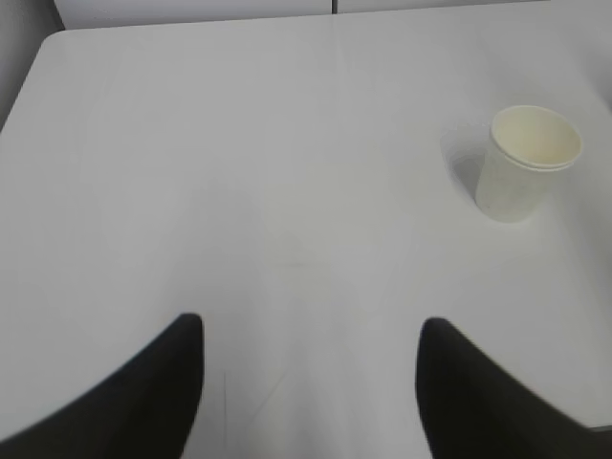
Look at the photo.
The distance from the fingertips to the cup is 34.0 cm.
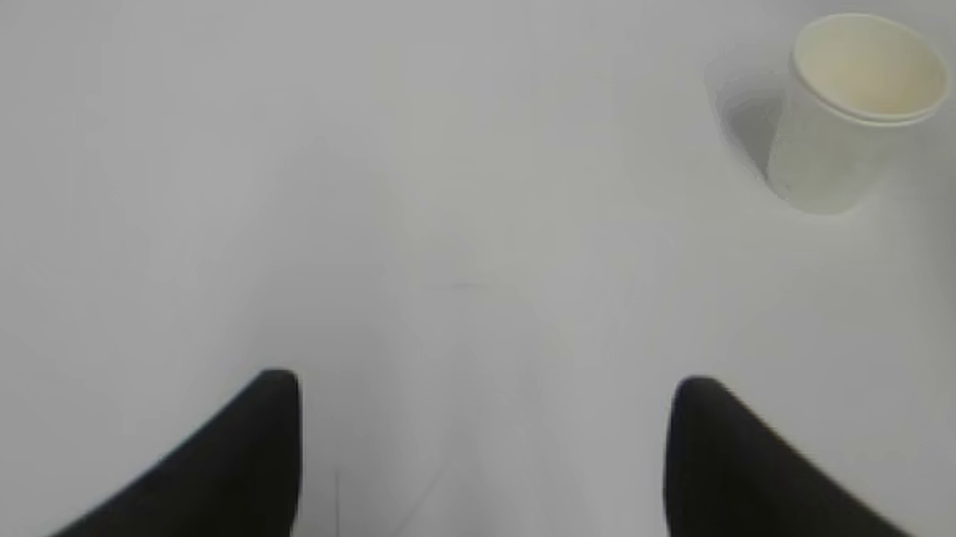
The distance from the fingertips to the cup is 33.8 cm.
